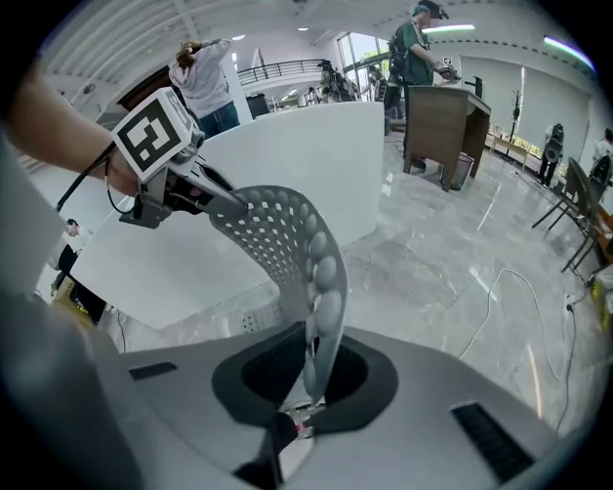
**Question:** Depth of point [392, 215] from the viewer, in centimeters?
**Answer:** 79.3 centimeters

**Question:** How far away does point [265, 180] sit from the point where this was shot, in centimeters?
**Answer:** 38.4 centimeters

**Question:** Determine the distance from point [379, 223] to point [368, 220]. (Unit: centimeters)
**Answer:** 15.1 centimeters

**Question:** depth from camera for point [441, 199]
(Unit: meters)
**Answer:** 0.805 meters

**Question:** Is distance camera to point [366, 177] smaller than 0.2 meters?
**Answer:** Nope

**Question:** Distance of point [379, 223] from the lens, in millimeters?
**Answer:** 772 millimeters

